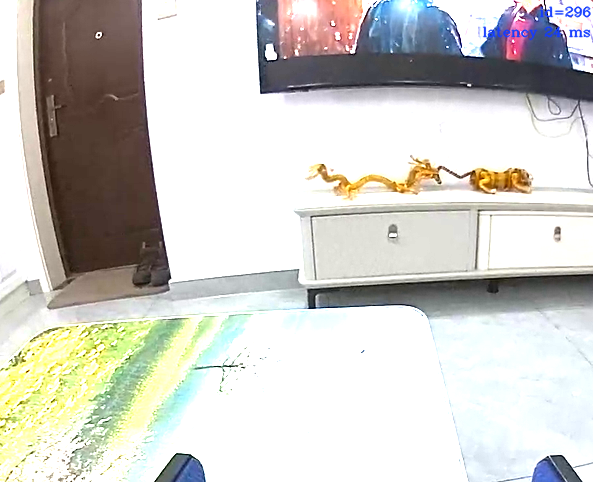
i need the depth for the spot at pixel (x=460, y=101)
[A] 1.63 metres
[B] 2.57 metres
A
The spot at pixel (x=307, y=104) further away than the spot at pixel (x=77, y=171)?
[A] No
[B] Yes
A
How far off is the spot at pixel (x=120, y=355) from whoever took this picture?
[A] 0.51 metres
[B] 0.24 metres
A
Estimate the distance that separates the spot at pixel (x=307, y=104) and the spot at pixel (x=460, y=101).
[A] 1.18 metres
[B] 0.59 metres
B
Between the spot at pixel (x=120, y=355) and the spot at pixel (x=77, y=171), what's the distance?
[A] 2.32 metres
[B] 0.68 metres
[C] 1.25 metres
A
